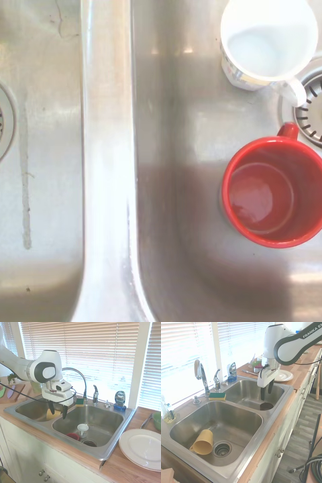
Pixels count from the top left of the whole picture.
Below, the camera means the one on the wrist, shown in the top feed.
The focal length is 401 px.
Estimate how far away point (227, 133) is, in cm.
42.9
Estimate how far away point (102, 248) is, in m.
0.222
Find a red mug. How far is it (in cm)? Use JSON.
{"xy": [278, 193], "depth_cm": 42.2}
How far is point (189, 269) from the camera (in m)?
0.406
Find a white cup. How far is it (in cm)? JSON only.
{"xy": [268, 39], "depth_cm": 41.3}
